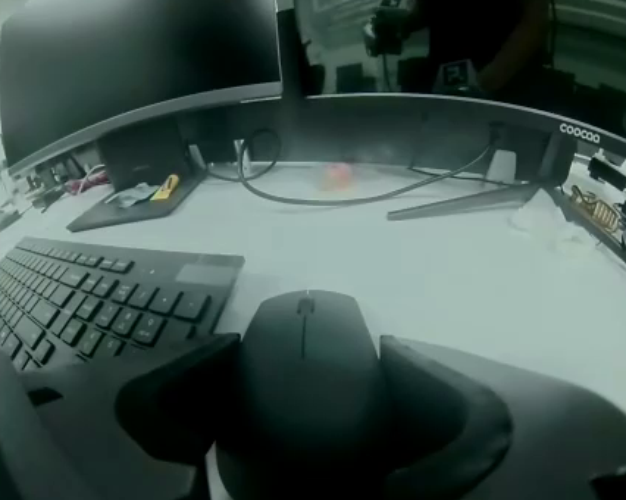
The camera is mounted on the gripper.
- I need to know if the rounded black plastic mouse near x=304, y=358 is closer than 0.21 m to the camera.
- yes
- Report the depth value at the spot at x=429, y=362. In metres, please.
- 0.075 m
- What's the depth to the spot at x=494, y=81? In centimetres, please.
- 13.3 cm
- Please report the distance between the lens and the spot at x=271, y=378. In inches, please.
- 3.6 in
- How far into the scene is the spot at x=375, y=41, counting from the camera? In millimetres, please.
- 165 mm
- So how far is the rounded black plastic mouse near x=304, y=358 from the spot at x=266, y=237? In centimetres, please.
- 12.6 cm
